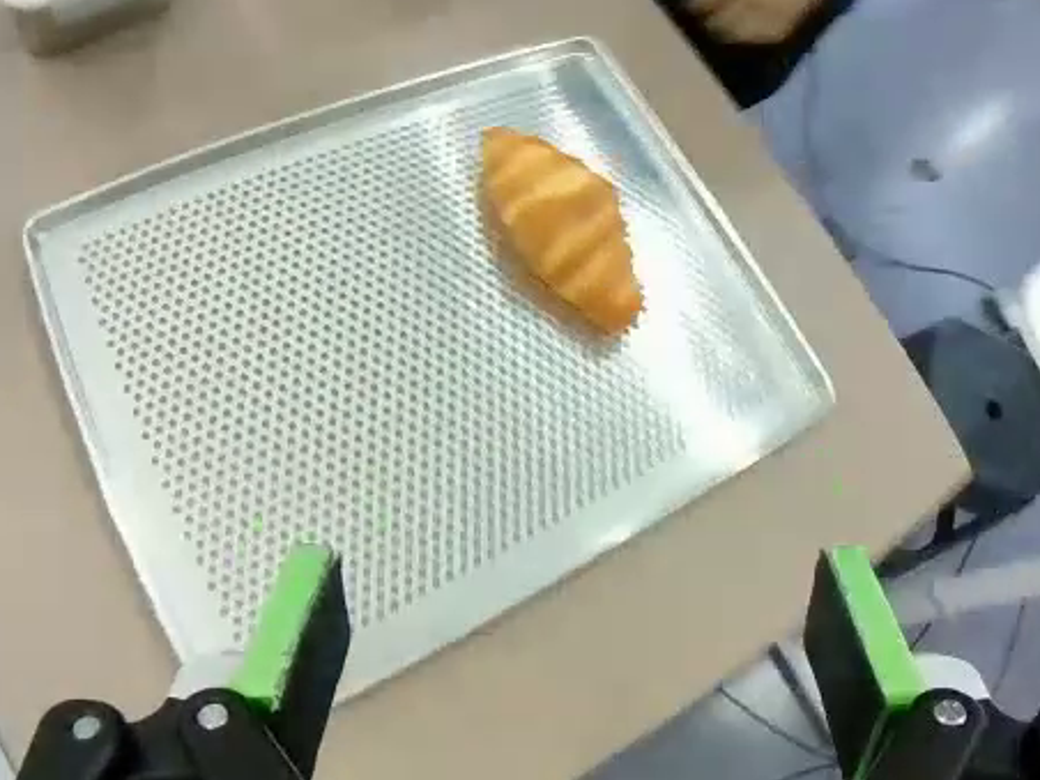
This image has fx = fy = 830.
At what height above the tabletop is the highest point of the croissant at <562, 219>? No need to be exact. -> roughly 0.05 m
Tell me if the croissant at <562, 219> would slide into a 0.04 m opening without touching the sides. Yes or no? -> no
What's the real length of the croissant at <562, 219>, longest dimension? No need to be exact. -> roughly 0.12 m
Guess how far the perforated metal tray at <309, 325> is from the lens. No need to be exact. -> roughly 0.44 m
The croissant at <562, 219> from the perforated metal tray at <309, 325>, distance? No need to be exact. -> roughly 0.15 m
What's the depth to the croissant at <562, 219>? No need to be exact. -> roughly 0.46 m
